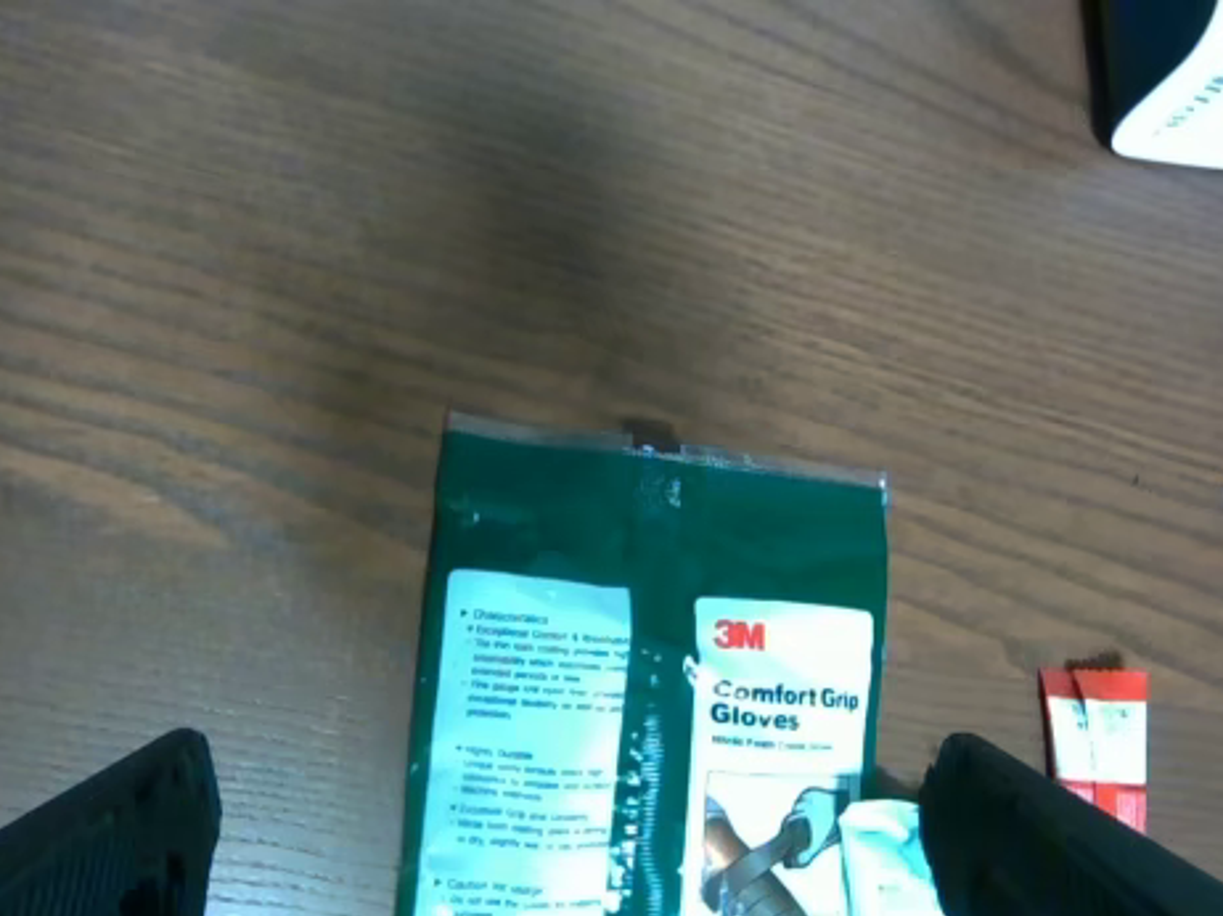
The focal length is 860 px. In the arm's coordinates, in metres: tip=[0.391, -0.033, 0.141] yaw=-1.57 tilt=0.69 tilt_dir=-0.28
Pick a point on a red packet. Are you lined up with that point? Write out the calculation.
Red packet: pixel (1091, 697)
Going straight down, the gripper lands at: (440, 708)
Gap right in the picture: about 0.207 m
Gap up in the picture: about 0.003 m
Picture right, in the arm's axes = (cos(yaw), sin(yaw)) = (cos(-1.57), sin(-1.57)) = (0.001, -1.000)
Picture up, in the arm's axes = (-sin(yaw), cos(yaw)) = (1.000, 0.001)
Move = gap right * picture right + gap up * picture up = 0.207 * (0.001, -1.000) + 0.003 * (1.000, 0.001) = (0.003, -0.207) m
New position = tip + move = (0.391, -0.033) + (0.003, -0.207) = (0.394, -0.240) m
Distance to move = sqrt(0.003^2 + (-0.207)^2) = 0.207 m
Lined up (within 0.02 m)? 0.207 >= 0.02, so no
